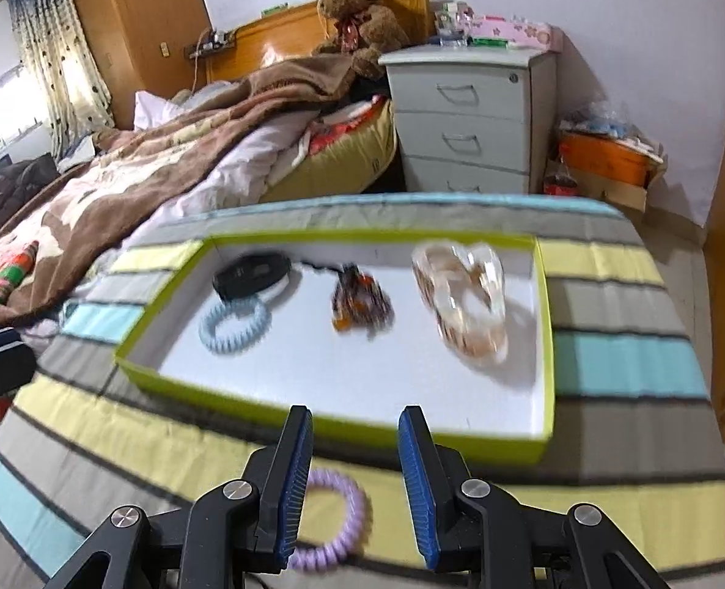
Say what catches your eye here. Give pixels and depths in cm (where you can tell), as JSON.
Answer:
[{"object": "purple coil tie", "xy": [337, 525]}, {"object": "pale blue coil tie", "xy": [235, 327]}, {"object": "clear pinkish clip", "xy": [463, 299]}, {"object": "lime-rimmed white tray", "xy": [548, 342], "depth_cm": 17.8}, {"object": "black band", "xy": [252, 275]}]

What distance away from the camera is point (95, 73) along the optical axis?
5.802 feet

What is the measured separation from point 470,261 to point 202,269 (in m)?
0.228

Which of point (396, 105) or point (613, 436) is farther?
point (396, 105)

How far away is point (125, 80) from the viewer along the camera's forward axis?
168.3 centimetres

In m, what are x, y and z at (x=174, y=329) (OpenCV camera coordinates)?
(-0.153, 0.026, 0.280)

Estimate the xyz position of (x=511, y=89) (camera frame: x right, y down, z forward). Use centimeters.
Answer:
(35.2, -48.9, 74.5)

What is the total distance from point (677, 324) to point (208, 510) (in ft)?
0.959

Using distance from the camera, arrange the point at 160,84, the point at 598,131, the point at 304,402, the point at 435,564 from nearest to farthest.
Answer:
1. the point at 435,564
2. the point at 304,402
3. the point at 598,131
4. the point at 160,84

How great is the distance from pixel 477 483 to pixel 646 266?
10.88 inches

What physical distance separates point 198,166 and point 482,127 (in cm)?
70.5

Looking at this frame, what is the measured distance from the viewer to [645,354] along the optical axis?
18.9 cm

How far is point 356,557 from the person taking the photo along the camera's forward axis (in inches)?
5.60

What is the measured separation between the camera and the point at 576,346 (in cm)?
20.7

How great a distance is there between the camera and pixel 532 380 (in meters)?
0.195

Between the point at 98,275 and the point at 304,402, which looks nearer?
the point at 304,402

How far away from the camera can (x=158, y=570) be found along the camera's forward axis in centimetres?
5.6

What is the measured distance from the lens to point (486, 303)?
20.1cm
